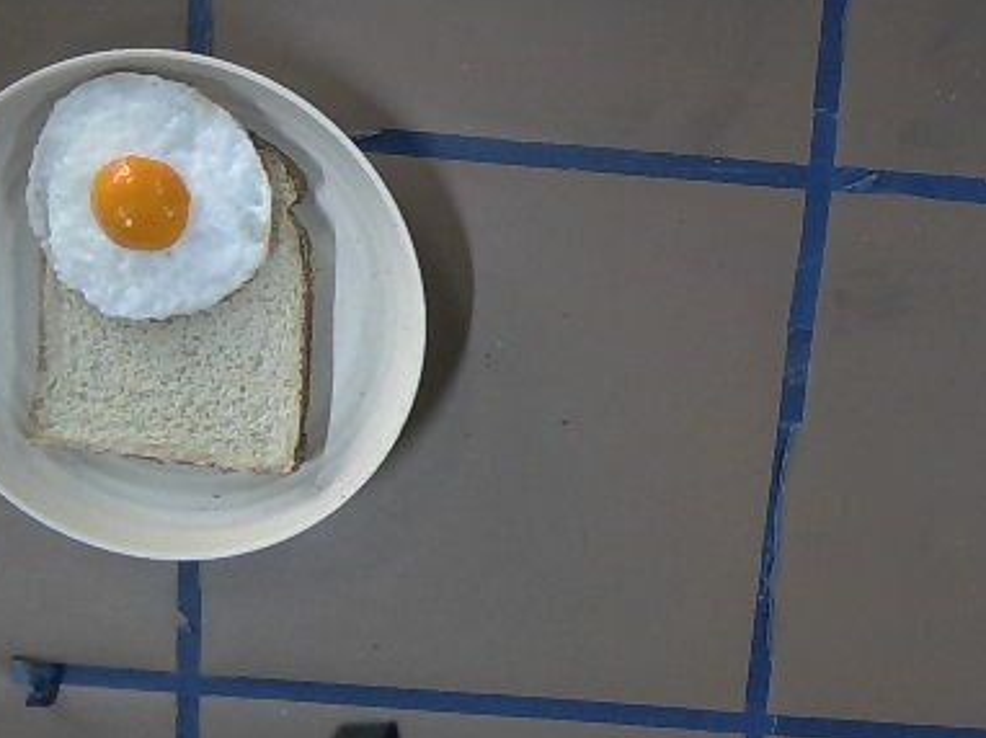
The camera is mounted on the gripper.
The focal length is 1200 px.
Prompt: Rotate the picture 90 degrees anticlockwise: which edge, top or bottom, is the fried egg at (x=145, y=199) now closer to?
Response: Bottom.

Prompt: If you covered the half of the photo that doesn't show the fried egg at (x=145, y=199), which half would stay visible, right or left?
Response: Left.

